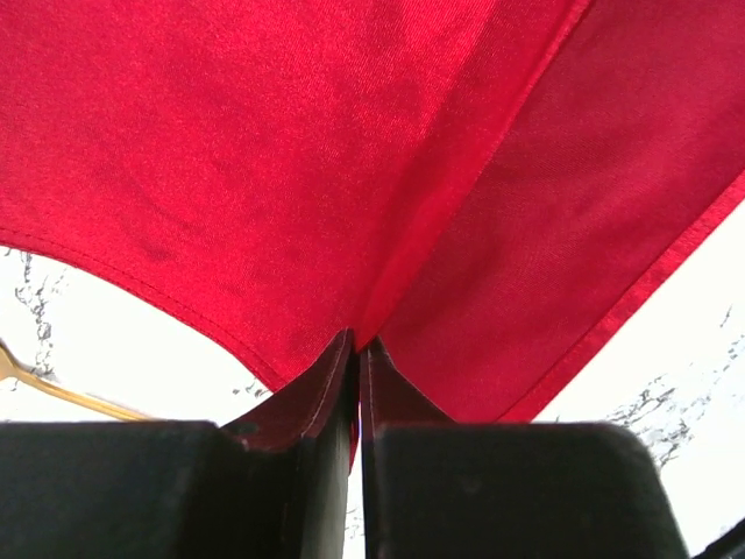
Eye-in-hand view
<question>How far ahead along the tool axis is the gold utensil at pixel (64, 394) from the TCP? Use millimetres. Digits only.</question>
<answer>10</answer>
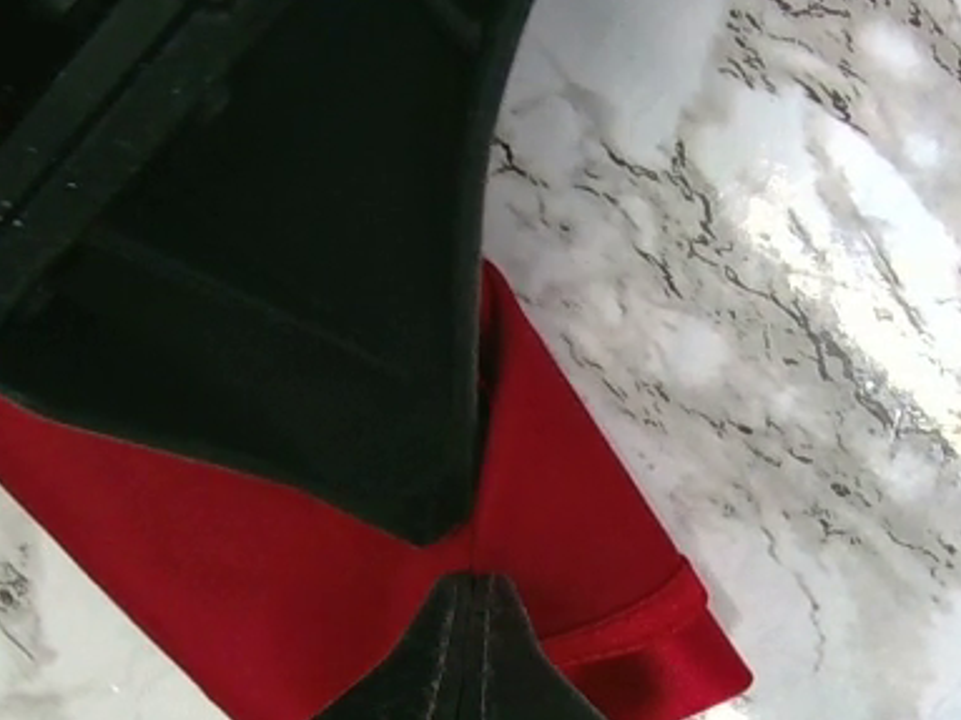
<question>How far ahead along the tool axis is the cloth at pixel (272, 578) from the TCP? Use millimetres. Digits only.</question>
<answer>15</answer>
